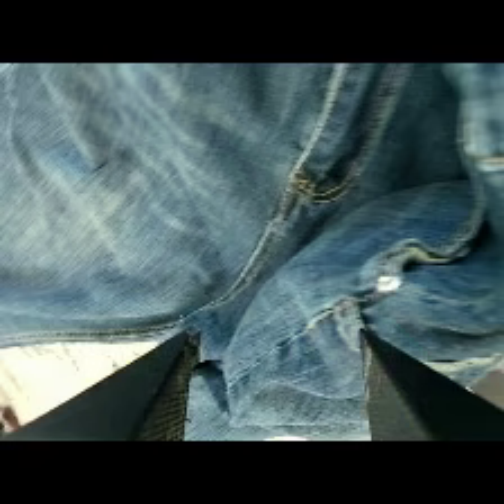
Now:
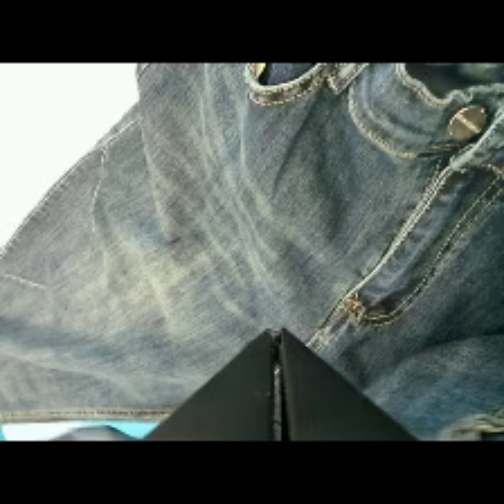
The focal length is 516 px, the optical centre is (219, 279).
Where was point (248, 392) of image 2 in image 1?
on the gripper
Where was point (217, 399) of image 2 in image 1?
on the gripper
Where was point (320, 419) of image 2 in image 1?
on the gripper
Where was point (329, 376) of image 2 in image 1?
on the gripper
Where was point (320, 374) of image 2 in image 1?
on the gripper
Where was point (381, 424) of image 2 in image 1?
on the gripper
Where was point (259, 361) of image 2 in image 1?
on the gripper
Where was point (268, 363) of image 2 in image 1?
on the gripper
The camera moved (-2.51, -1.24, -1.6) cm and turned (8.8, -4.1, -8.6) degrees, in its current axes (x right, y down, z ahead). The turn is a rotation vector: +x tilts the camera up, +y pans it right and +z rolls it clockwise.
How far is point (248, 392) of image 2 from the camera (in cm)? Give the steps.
Match in image 1: it moves with the camera, so can't triangulate
Depth ≈ 11.8 cm
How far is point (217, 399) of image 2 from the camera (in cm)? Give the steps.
Match in image 1: it moves with the camera, so can't triangulate
Depth ≈ 11.5 cm
